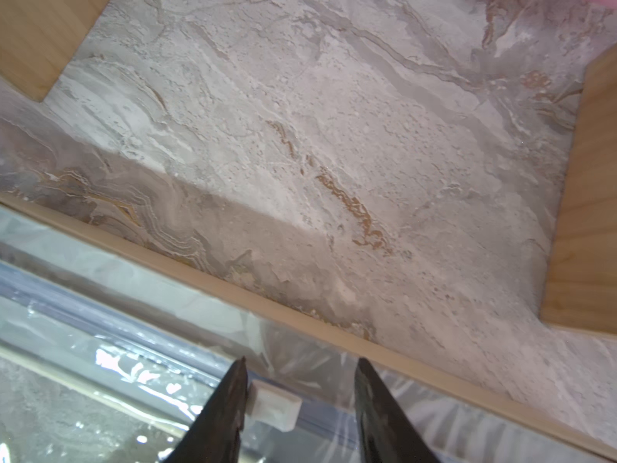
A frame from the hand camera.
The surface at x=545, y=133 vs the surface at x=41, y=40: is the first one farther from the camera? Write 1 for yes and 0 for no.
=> 1
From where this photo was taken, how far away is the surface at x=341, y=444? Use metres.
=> 0.100
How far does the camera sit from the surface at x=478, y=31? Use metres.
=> 0.216
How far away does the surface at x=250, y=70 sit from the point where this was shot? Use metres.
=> 0.195
